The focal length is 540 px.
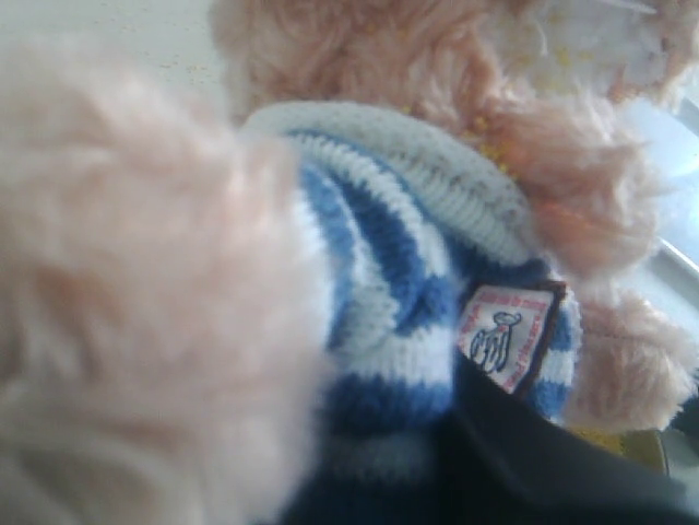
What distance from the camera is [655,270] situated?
1.412ft

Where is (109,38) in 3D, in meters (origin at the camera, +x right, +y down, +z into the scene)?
(-0.159, -0.133, 0.363)

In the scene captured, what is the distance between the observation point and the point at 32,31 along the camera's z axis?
34.7cm

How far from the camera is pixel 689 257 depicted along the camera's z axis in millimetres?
445

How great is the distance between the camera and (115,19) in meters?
0.372

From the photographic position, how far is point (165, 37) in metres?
0.381

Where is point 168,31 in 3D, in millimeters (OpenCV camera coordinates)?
(-127, -147, 385)

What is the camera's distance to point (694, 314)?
1.400 feet

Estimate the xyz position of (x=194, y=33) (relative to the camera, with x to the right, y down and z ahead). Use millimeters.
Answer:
(-110, -148, 391)

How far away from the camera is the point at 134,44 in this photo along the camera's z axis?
0.368 metres

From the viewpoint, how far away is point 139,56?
365 mm

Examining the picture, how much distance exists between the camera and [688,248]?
449mm
